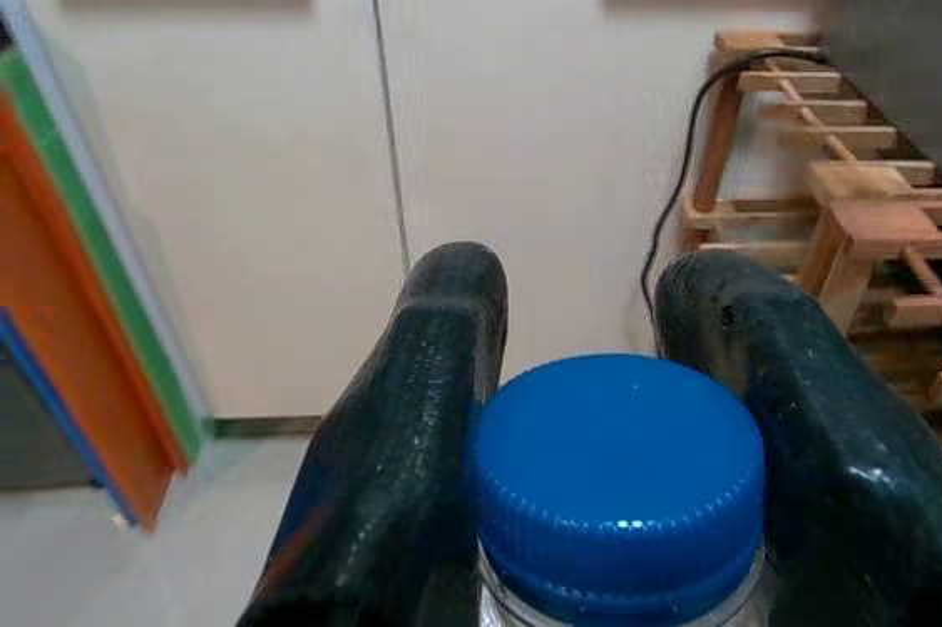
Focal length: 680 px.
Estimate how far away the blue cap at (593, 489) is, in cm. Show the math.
Actual size ≈ 2.6 cm
Edge pixels: (476, 489), (763, 489)
Size in the image = 763 - 476 = 287 px
Depth = focal length × actual size / size in the image = 680 × 2.6 / 287 = 6.2 cm
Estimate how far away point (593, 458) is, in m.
0.062
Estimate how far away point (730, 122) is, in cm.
62.9
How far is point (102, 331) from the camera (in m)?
0.742
